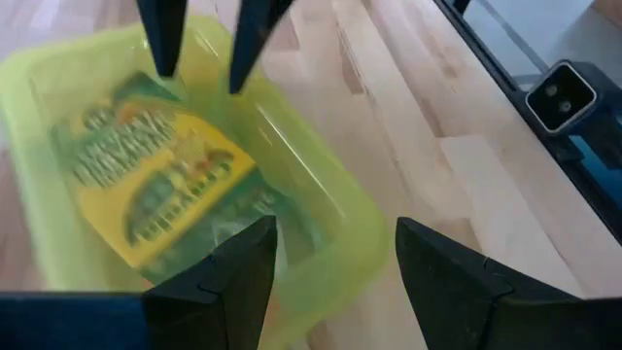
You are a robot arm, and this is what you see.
Which one is closer up, pixel (509, 122) or pixel (127, 248)? pixel (127, 248)
how far away is pixel (512, 170) from the camera in this shot
Answer in inches. Digits only. 9.6
Please tell me the depth of pixel (575, 36) as seen from the camera. Answer in inches. Digits only. 86.2
Depth order question: does pixel (36, 148) come after pixel (514, 232) going away from the camera? Answer yes or no. no
Distance between pixel (535, 181) and pixel (509, 122) please
Answer in inches. Digits only. 2.5
Estimate how far from the lens pixel (535, 181) is. Answer in inches. Digits only. 9.4
